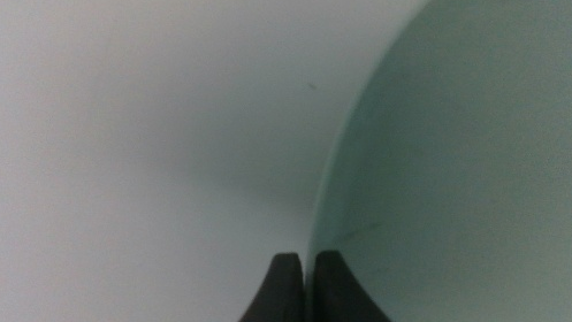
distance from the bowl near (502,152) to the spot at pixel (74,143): 131 mm.
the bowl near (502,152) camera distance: 166 mm.
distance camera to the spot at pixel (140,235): 153 mm.
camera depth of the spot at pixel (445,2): 166 mm.
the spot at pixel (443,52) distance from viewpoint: 161 mm.
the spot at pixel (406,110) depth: 158 mm.
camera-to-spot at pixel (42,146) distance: 150 mm.
